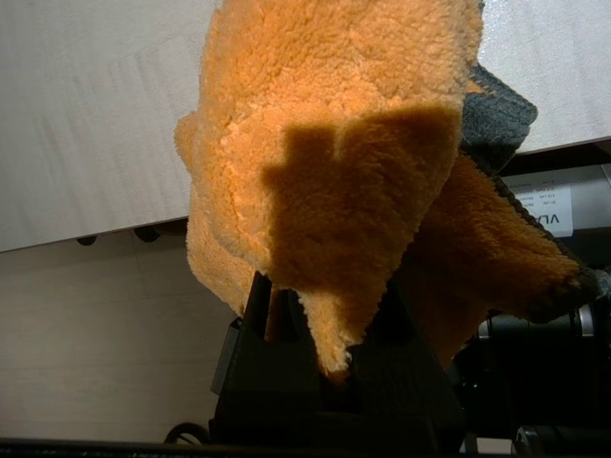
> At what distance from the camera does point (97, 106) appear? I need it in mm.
186 millimetres.
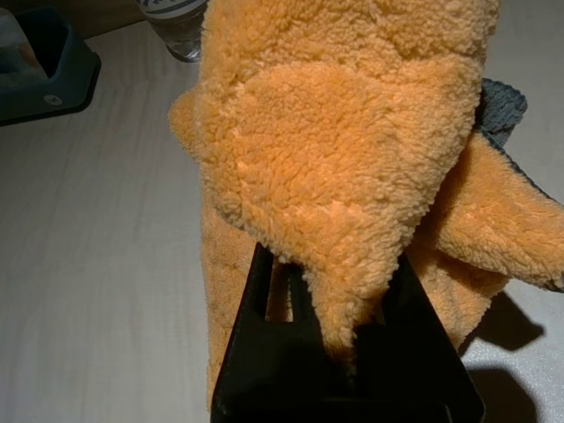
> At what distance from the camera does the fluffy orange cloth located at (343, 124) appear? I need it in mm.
87 millimetres.
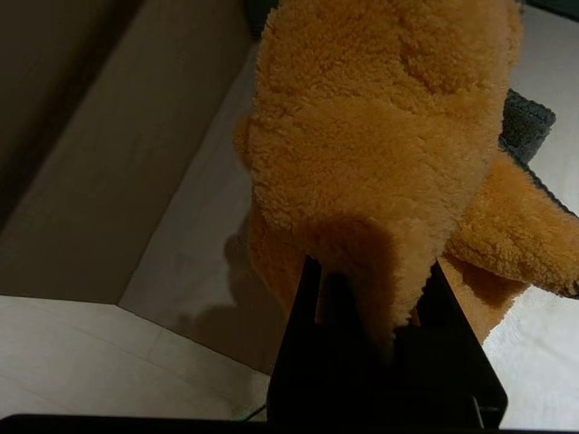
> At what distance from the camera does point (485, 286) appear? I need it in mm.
112 millimetres.
